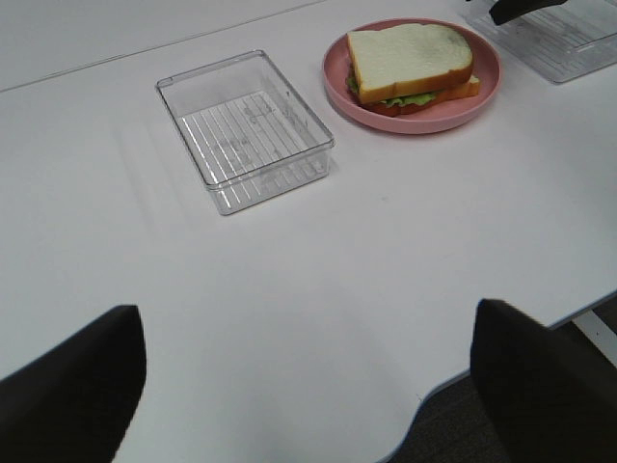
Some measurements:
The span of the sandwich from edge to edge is fourteen centimetres.
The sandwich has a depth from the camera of fifty-three centimetres.
